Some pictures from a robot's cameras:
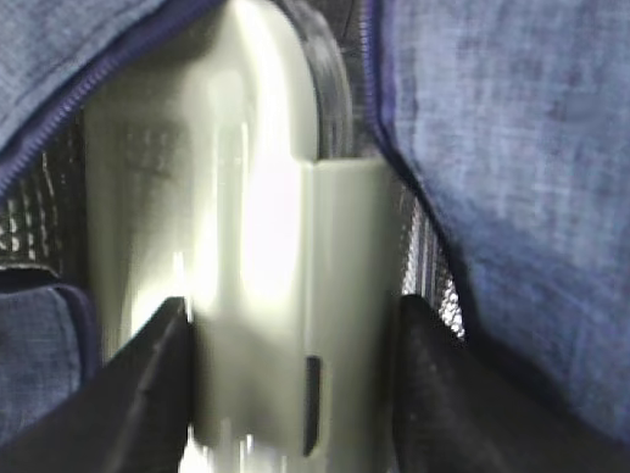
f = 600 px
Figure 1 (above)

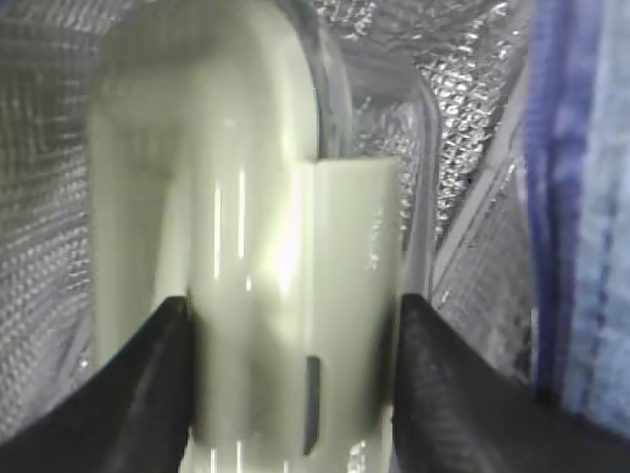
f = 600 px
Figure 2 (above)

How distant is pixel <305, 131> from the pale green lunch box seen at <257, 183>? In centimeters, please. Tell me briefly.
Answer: approx 1.1 cm
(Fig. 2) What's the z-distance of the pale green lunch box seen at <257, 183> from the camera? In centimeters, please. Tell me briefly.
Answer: About 9.1 cm.
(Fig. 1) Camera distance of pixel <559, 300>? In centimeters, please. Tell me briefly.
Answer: It's roughly 8.4 cm from the lens.
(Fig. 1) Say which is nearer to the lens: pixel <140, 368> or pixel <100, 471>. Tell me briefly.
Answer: Pixel <100, 471>.
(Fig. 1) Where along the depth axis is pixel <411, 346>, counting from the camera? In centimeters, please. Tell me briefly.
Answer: It's roughly 10.0 cm from the lens.
